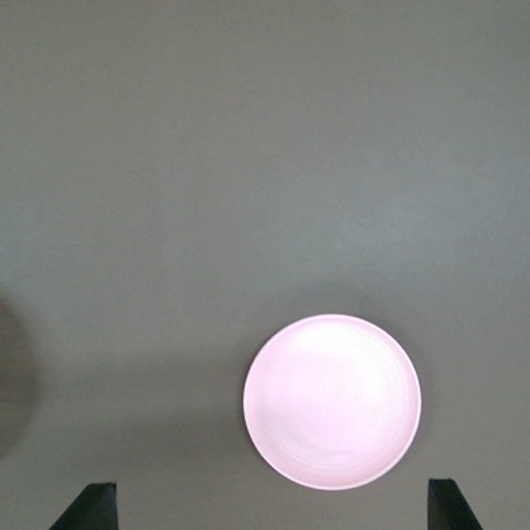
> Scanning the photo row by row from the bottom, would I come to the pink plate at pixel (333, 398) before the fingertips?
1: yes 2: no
2
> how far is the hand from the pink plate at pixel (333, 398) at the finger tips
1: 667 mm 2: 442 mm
2
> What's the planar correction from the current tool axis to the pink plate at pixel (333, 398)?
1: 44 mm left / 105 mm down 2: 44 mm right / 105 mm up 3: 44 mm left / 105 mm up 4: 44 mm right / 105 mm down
4
